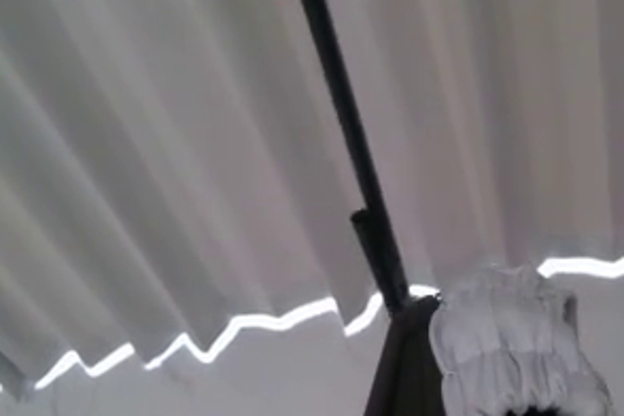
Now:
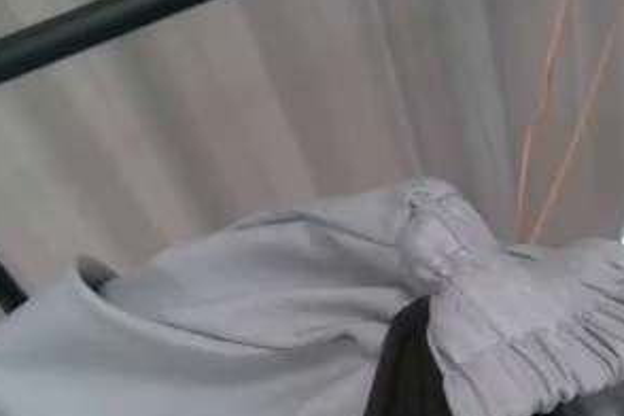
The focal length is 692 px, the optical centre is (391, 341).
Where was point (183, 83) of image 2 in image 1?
out of view
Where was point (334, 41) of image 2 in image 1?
out of view
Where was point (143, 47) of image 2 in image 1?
out of view
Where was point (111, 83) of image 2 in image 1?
out of view
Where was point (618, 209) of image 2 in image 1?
out of view
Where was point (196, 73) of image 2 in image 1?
out of view
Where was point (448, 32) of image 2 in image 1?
out of view
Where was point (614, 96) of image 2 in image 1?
out of view
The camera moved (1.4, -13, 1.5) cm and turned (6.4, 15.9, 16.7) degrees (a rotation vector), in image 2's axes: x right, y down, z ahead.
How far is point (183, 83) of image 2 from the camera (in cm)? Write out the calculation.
Match in image 1: out of view, so can't triangulate
Depth: about 110.0 cm
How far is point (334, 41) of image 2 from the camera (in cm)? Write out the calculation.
Match in image 1: out of view, so can't triangulate
Depth: about 113.8 cm
